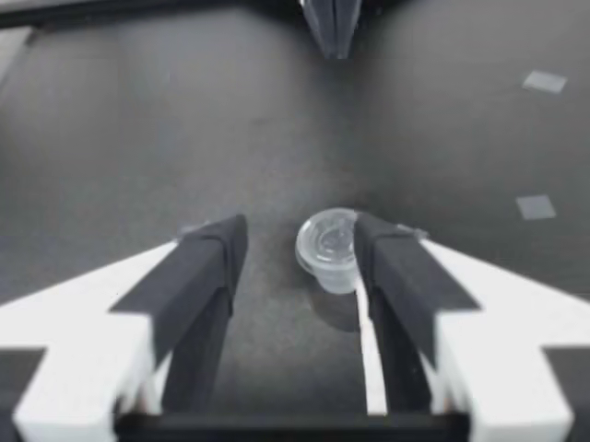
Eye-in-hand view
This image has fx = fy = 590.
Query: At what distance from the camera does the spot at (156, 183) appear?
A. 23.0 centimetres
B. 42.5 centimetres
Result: B
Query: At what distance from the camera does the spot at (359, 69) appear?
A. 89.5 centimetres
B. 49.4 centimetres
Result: B
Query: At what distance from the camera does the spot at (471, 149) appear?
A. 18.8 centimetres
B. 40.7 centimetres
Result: B
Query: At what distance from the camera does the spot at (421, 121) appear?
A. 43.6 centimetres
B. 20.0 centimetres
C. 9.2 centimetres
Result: A
